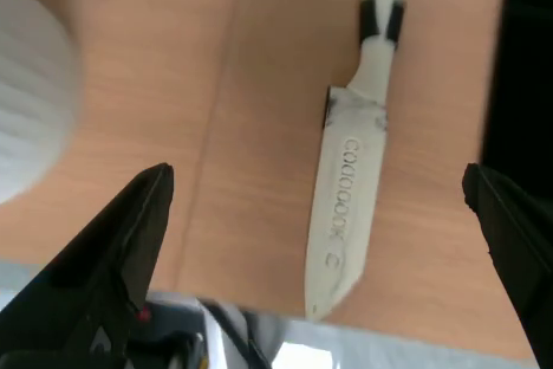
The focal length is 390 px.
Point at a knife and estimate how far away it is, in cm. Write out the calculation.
Location: (353, 143)
Edges: (323, 140), (383, 148)
Span in pixels = sqrt((383 - 323)^2 + (148 - 140)^2) = 61 px
Actual span: about 4.3 cm
Depth = focal length * actual span / span in pixels = 390 * 4.3 / 61 = 27.5 cm
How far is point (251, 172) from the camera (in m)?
0.282
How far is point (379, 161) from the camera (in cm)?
27.3
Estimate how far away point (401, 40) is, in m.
0.293
